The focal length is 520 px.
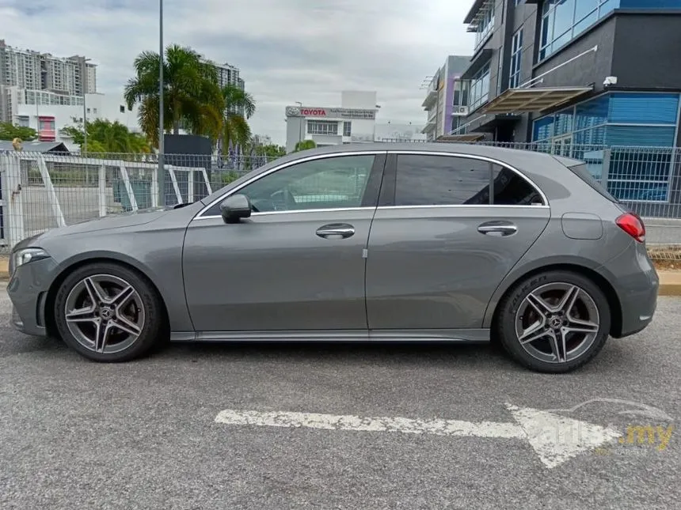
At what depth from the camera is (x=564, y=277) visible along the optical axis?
11.6 feet

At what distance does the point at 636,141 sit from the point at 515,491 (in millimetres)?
12817

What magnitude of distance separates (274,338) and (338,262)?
0.72 m

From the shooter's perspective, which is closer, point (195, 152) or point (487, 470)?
point (487, 470)

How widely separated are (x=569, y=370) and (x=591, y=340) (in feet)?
0.85

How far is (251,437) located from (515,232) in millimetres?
2126

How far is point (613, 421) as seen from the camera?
117 inches

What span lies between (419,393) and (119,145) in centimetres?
6341

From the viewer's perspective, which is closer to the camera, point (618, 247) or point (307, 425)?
point (307, 425)

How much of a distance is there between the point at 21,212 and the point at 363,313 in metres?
6.64

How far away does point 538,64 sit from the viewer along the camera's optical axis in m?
18.2

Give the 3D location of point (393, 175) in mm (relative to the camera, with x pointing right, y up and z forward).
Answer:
(377, 559, 3691)

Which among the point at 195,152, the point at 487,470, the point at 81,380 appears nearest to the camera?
the point at 487,470

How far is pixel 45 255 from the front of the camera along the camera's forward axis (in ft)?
12.0

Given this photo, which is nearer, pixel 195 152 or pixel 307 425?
pixel 307 425

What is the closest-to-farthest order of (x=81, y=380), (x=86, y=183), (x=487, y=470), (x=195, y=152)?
(x=487, y=470) < (x=81, y=380) < (x=86, y=183) < (x=195, y=152)

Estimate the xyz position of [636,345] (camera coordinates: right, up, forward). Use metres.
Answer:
(2.45, -0.75, 4.33)

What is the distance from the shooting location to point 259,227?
11.8ft

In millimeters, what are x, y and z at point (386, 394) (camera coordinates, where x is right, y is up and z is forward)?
(285, -874, 3277)

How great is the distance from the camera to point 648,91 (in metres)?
12.5

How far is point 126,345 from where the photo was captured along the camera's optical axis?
3.71 meters

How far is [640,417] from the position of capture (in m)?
3.01

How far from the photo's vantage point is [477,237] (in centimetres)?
351
